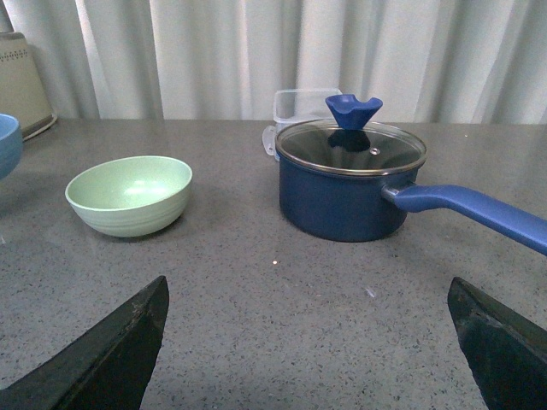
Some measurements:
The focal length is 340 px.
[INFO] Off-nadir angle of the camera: 60 degrees
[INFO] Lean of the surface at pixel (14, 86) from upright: 1 degree
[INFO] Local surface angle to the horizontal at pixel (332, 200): 84 degrees
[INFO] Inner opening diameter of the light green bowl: 127 millimetres
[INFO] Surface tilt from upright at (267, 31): 1 degree
